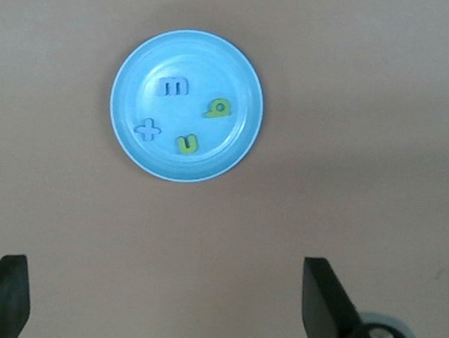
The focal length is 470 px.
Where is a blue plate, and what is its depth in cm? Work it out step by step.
Location: (186, 95)
Edge pixels: (111, 105), (262, 105)
Size in pixels = 262 − 111 = 151 px
True size ≈ 19.9 cm
Distance = focal length × true size / size in pixels = 470 × 19.9 / 151 = 61.9 cm
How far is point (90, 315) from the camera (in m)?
0.654
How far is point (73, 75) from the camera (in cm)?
62.4
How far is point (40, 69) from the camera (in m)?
0.621
